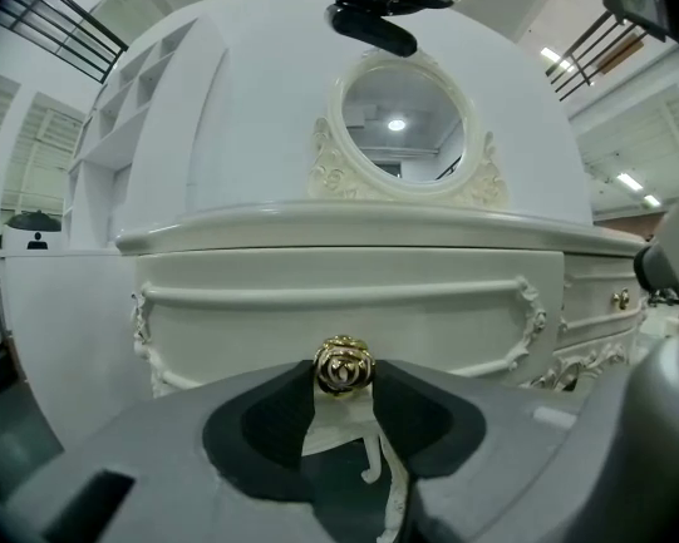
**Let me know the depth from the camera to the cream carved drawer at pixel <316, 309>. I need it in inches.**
Around 4.4 inches.

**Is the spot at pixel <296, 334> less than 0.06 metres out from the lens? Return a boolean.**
False

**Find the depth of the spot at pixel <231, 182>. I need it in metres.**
Around 0.584 metres.

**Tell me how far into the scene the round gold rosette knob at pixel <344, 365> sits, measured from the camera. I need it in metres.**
Around 0.096 metres.

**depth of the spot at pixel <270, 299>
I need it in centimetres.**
Around 11.1 centimetres.

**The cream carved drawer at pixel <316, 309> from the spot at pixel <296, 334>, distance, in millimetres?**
Around 20 millimetres.

